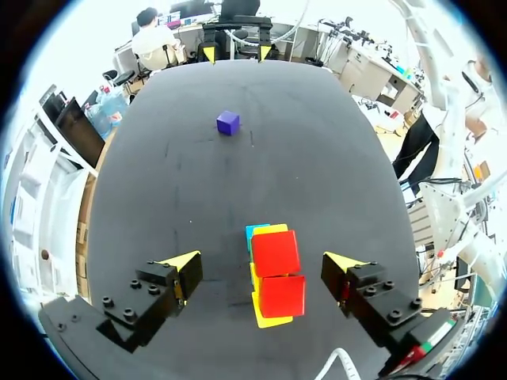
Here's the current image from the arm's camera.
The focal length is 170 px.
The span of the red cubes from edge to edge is 3.2 cm.
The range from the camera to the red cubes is 10.8 cm.
